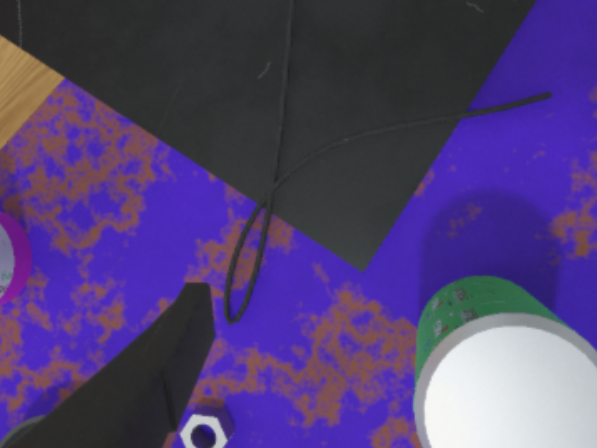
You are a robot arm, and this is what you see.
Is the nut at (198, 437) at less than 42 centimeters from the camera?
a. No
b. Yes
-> b
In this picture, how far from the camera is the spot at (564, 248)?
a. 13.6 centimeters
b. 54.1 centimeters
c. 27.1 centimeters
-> c
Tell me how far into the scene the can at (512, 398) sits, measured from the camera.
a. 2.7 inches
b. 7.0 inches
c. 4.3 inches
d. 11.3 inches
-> b
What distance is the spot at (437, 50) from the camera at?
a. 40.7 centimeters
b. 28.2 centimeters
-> b
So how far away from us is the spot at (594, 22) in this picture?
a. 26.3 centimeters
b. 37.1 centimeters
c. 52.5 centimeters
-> a
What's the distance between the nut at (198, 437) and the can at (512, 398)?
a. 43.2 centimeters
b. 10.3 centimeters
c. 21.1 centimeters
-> c
